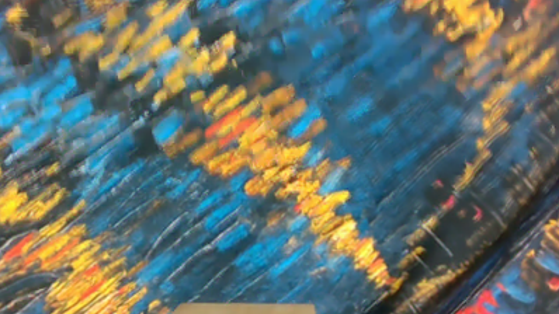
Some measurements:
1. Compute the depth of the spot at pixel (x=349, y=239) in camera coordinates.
37.5cm
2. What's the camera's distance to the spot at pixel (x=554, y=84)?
36.9cm
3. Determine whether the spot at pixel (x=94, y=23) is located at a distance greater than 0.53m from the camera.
no
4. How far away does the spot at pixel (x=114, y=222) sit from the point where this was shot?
37.0cm
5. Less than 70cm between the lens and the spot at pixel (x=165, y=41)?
yes
